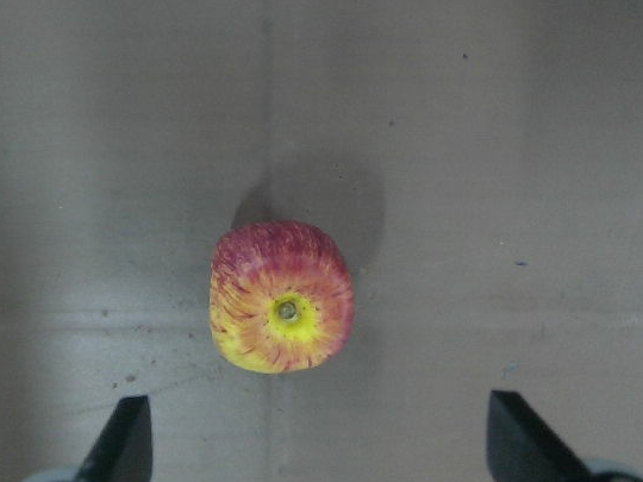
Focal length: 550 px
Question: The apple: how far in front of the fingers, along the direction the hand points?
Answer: 3.1 inches

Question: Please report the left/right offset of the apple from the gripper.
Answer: left 0.4 inches

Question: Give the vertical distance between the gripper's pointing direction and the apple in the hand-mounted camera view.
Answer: up 0.5 inches

